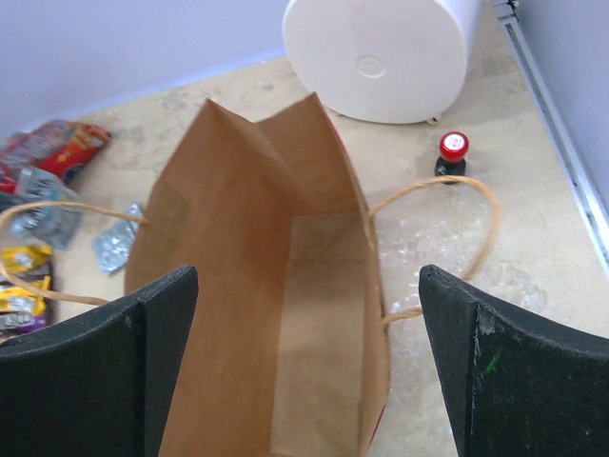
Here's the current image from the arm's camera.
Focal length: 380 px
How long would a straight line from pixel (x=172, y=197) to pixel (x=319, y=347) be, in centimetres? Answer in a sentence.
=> The estimated distance from pixel (x=319, y=347) to pixel (x=172, y=197) is 28.6 cm.
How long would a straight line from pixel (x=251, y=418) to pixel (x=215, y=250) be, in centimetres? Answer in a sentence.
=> The estimated distance from pixel (x=215, y=250) to pixel (x=251, y=418) is 20.5 cm.
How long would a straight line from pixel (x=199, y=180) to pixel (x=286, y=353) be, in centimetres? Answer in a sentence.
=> The estimated distance from pixel (x=286, y=353) to pixel (x=199, y=180) is 27.3 cm.
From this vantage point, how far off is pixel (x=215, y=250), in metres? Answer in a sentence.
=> Along the camera's viewing axis, pixel (x=215, y=250) is 0.350 m out.
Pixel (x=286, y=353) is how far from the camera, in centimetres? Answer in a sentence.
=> Measured from the camera, pixel (x=286, y=353) is 49.1 cm away.
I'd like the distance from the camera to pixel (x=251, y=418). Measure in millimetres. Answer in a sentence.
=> Pixel (x=251, y=418) lies at roughly 418 mm from the camera.
